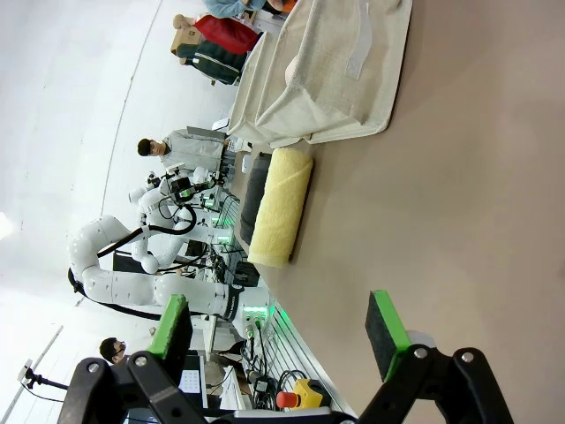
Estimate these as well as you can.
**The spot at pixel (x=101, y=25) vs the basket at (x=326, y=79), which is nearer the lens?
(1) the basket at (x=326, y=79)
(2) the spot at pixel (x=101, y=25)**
1

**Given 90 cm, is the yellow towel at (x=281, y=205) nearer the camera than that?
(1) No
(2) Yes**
2

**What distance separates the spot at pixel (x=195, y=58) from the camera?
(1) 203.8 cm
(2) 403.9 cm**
2

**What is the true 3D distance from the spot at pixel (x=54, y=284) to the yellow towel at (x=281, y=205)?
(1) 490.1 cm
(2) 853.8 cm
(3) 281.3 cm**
1

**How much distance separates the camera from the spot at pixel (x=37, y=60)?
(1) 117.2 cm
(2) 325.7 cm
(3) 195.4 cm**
2

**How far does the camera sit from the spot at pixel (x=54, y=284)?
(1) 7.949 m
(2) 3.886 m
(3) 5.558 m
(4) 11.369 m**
2

